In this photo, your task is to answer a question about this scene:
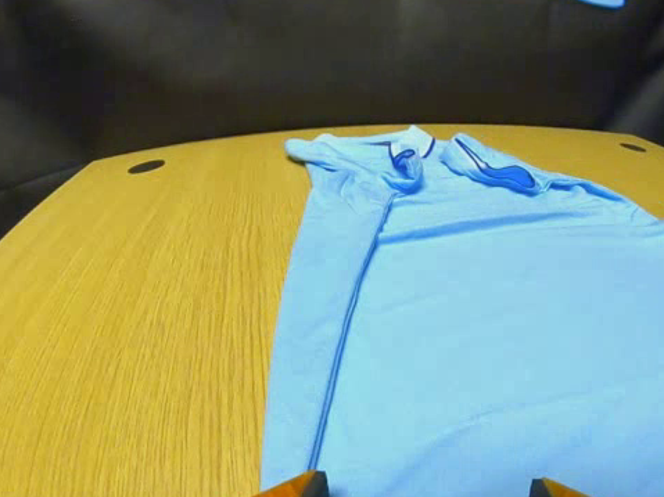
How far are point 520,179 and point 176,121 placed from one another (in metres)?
0.575

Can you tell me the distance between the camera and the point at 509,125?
0.789 metres

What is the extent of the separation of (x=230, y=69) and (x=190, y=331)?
588 millimetres

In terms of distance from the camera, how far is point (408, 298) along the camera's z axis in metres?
0.263

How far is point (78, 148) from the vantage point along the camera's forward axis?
69.6cm

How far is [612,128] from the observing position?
820 mm

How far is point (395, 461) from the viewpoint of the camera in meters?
0.158

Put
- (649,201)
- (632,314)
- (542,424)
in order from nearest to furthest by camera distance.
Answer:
(542,424), (632,314), (649,201)

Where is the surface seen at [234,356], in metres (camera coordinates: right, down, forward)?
(-0.053, 0.063, 0.227)

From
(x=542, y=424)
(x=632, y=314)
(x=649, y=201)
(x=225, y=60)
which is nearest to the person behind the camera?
(x=542, y=424)

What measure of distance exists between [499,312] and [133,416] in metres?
0.211

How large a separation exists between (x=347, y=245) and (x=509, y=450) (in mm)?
204

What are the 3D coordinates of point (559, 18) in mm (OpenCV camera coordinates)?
(389, -528, 667)

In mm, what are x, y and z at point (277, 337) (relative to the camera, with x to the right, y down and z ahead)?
(-31, 54, 238)

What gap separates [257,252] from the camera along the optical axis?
33.3 cm

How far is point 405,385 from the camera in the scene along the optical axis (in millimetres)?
197

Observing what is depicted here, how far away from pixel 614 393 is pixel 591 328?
0.056 m

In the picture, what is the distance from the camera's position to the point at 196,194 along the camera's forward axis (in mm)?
475

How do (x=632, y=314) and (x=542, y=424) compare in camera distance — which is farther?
(x=632, y=314)

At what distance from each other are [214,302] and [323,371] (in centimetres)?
10.1

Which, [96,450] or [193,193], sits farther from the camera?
[193,193]

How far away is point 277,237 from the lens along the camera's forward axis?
0.357 meters

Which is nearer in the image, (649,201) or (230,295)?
(230,295)
